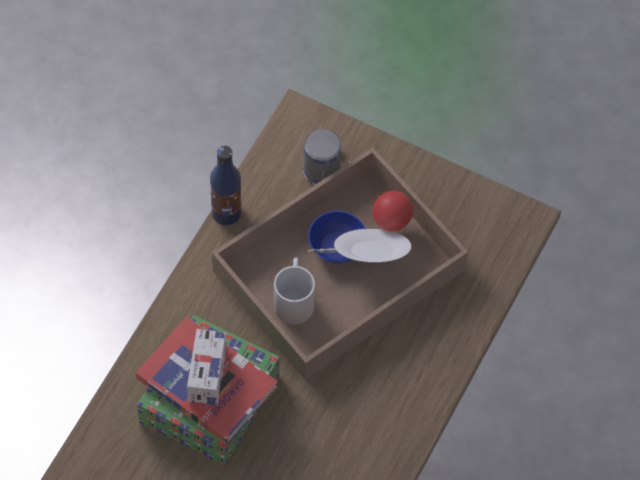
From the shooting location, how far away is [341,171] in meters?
4.506

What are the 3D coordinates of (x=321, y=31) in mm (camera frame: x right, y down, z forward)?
(4, -531, 5771)

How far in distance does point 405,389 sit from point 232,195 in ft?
1.667

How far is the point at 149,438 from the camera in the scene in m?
4.295

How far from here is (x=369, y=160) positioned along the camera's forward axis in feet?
14.928

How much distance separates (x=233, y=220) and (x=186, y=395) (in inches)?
17.64

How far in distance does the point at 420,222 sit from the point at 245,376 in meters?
0.526

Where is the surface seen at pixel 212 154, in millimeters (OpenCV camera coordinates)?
(-265, -211, 5585)

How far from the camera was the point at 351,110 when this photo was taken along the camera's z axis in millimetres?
5656

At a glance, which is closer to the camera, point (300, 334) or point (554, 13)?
point (300, 334)

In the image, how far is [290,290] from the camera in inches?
175.16

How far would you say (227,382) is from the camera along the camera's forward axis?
423.7cm

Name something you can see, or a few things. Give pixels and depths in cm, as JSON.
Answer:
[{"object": "bottle", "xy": [225, 188], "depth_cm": 440.3}, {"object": "plate", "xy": [372, 245], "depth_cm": 443.8}]

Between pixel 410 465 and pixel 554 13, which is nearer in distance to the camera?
pixel 410 465

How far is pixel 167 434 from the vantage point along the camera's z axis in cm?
428.6

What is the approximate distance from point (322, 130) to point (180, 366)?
58.8 centimetres

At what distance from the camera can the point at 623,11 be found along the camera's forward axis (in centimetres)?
582.1

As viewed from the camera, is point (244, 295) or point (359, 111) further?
point (359, 111)
